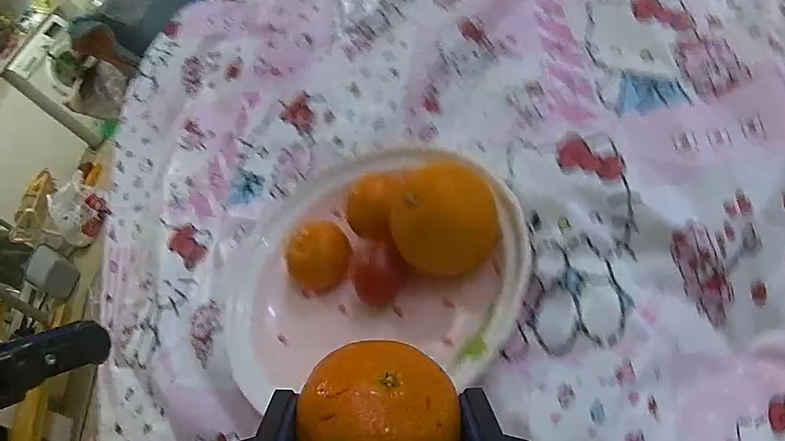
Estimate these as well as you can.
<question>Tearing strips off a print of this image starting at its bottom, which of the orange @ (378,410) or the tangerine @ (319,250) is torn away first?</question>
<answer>The orange</answer>
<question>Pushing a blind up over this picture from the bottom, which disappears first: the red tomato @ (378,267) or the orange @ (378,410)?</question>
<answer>The orange</answer>
